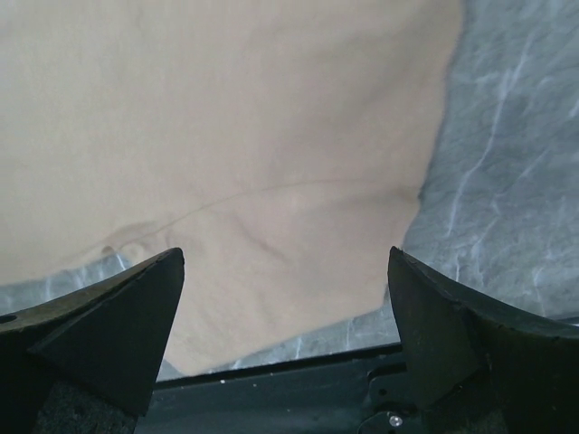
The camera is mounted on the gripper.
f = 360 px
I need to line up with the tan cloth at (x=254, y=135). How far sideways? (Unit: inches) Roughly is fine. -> Left by 1 in.
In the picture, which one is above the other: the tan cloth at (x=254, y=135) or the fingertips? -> The tan cloth at (x=254, y=135).
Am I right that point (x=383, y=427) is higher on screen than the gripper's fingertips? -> No.
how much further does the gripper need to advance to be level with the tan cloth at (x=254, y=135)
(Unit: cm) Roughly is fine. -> 11 cm.
